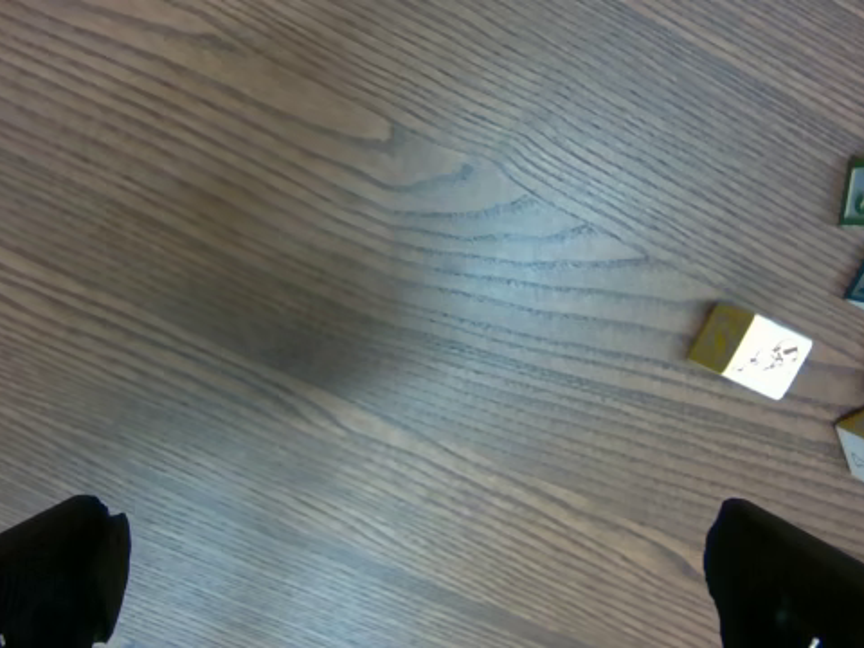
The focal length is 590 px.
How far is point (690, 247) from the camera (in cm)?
27.3
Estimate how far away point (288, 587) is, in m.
0.293
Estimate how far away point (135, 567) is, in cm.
28.6
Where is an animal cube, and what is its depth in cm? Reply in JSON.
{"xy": [747, 348], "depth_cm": 25.0}
